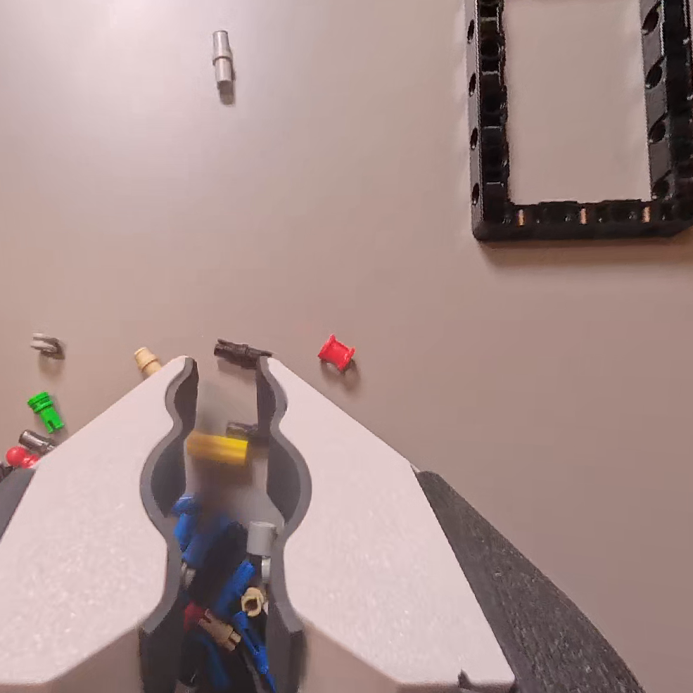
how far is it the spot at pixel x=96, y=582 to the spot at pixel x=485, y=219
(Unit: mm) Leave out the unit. 140
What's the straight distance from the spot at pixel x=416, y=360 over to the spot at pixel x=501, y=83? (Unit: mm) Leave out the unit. 80
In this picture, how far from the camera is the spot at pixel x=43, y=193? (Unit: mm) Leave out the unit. 163
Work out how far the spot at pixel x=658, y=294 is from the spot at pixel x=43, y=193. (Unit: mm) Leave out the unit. 178
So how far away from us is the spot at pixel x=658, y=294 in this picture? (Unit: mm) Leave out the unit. 180
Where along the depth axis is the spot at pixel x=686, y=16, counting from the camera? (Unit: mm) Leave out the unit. 189
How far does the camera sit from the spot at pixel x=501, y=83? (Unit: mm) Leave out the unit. 181
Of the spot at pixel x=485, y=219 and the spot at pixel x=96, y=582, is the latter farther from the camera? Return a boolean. false
